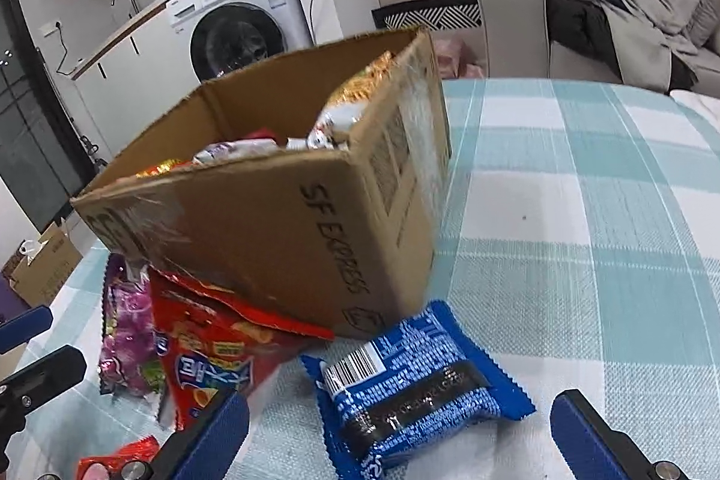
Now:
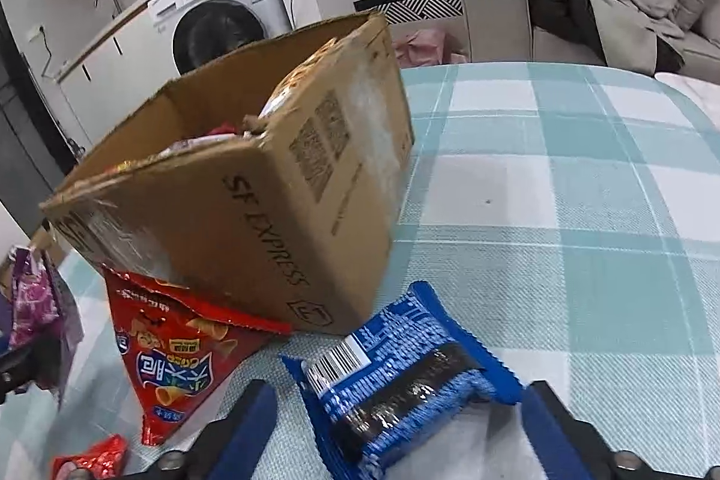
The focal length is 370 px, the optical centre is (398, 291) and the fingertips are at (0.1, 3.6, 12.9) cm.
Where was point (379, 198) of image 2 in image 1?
[427, 212]
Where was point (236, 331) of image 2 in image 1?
[280, 335]
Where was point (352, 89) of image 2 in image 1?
[410, 105]
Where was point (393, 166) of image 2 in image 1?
[437, 180]
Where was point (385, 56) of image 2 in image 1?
[431, 72]
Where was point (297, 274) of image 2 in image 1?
[359, 282]
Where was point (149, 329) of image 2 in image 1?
[192, 331]
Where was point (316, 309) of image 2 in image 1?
[369, 316]
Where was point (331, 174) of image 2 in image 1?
[397, 187]
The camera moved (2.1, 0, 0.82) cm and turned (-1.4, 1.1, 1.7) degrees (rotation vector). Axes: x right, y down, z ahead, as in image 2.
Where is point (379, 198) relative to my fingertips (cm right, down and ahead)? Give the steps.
Match in image 1: (427, 212)
Lens distortion: small
With the camera's turn undone = (427, 212) rotated by (1.4, -1.1, -1.7) degrees = (418, 202)
Parallax in x = 418 − 379 = 39 px
Pixels from centre = 418 − 398 = 20 px
Depth = (focal length × move right − pixels from centre × move ahead) / parallax = (370 × 2.1 − 20 × 0.82) / 39 = (777 − 16.4) / 39 = 760.6 / 39 = 19.5 cm
Right of the camera = (x − centre x) × depth / focal length = (379 − 398) × 19.5 / 370 = -1.0 cm
Down from the camera = (y − centre y) × depth / focal length = (198 − 291) × 19.5 / 370 = -4.9 cm
Offset = (right, down, depth) − fingertips = (-1.0, -4.9, 19.5) − (0.1, 3.6, 12.9) = (-1.1, -8.5, 6.6) cm
Would the fingertips close on that exact spot? no
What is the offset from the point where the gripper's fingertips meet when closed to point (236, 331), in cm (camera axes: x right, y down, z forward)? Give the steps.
Match in image 1: (280, 335)
Lens distortion: too large to triangulate
Estimated depth ≈ 16.6 cm
Right of the camera ≈ -7.9 cm
Down from the camera ≈ 2.0 cm
Offset = (right, down, depth) − fingertips = (-7.9, 2.0, 16.6) − (0.1, 3.6, 12.9) = (-8.0, -1.6, 3.7) cm
Would the fingertips close on that exact spot? no
